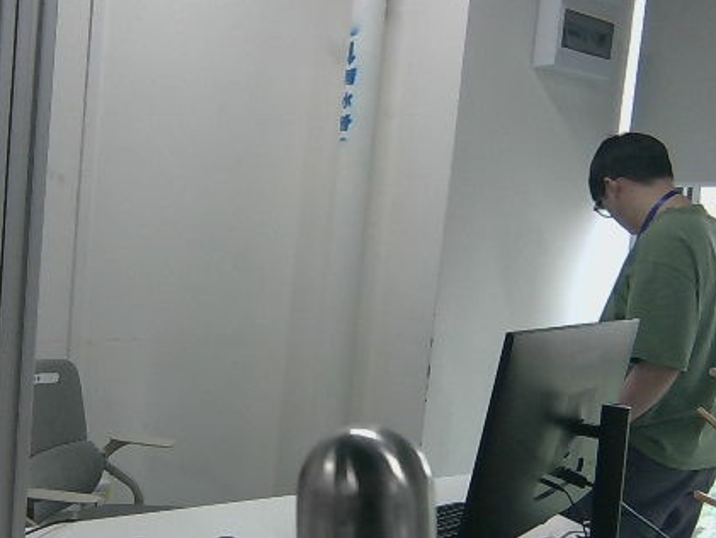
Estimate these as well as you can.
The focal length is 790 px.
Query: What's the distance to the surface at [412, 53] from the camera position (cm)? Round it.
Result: About 273cm from the camera.
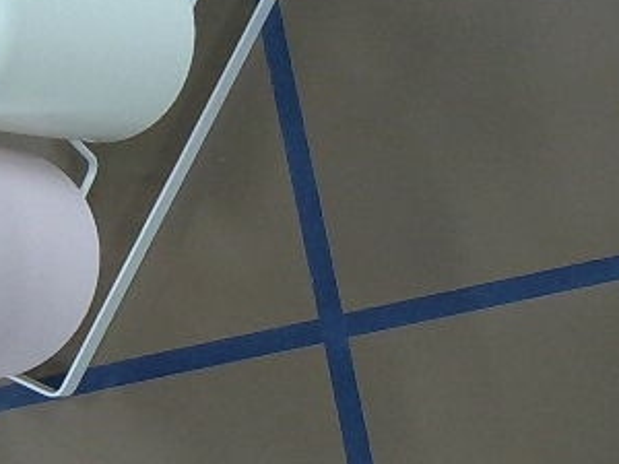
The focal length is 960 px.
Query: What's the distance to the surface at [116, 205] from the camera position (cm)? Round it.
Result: About 40cm from the camera.
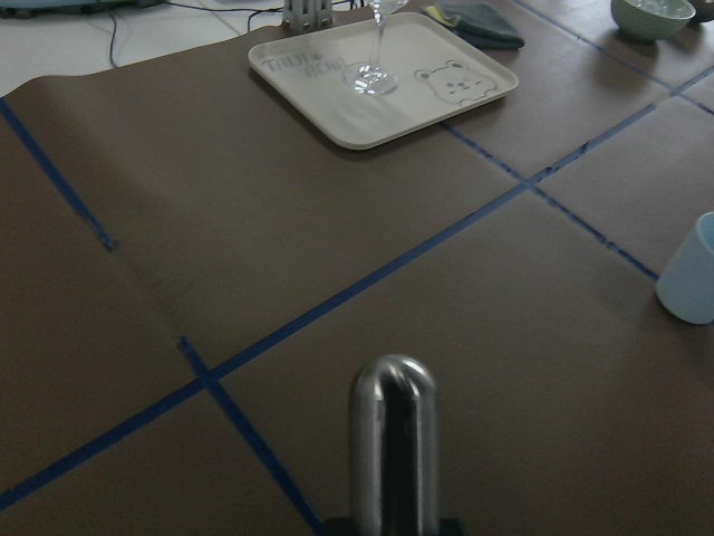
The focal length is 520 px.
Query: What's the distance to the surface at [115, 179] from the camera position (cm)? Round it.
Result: About 46cm from the camera.
